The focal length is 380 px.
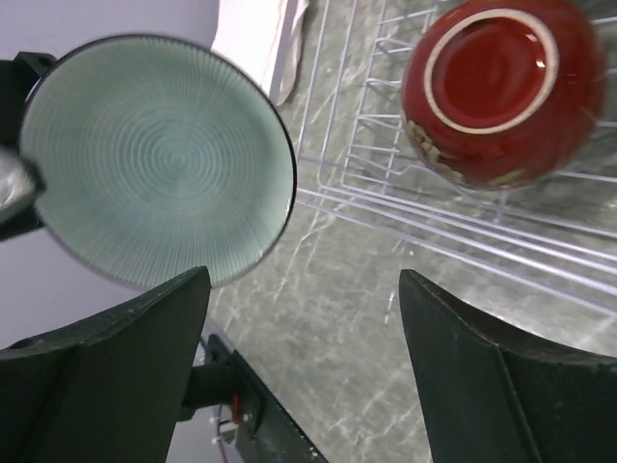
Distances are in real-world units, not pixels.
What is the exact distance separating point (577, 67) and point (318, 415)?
16.08 inches

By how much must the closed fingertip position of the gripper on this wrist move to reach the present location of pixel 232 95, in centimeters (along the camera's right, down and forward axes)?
(-2.8, -7.3, 0.4)

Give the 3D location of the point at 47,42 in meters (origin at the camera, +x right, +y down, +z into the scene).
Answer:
(-0.427, -0.297, 0.596)

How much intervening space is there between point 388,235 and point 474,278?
0.322 feet

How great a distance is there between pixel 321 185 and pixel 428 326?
0.349m

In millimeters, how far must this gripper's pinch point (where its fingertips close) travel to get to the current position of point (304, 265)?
331

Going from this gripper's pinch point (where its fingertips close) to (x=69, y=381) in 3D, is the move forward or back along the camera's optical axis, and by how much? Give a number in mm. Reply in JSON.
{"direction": "back", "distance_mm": 82}

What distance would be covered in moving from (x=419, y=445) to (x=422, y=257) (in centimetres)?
16.3

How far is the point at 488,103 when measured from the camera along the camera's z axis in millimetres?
185

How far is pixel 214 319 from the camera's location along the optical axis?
2.264 feet

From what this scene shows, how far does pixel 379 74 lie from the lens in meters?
0.396

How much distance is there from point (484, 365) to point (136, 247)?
16.0 cm

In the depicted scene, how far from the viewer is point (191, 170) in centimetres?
17.9

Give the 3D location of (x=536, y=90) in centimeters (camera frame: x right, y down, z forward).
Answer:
(10.2, -6.5, 17.4)

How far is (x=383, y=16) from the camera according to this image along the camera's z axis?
1.282ft

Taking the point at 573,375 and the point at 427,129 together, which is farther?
the point at 427,129

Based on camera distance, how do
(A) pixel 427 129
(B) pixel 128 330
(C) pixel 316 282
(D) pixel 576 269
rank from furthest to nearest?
(C) pixel 316 282 → (D) pixel 576 269 → (A) pixel 427 129 → (B) pixel 128 330

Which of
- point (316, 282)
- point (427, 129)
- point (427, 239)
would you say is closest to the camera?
point (427, 129)

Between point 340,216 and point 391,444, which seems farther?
point 340,216

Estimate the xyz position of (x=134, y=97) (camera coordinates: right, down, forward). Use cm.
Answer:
(-7.4, -5.4, 15.4)

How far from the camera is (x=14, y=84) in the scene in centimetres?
22.5

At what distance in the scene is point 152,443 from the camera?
100 mm

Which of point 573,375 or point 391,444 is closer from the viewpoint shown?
point 573,375

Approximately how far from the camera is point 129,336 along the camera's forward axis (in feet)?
0.287

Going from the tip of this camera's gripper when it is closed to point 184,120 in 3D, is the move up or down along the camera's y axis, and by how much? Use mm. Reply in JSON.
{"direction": "up", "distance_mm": 66}

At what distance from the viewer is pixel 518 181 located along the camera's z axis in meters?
0.212

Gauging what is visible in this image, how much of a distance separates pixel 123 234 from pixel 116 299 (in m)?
0.672
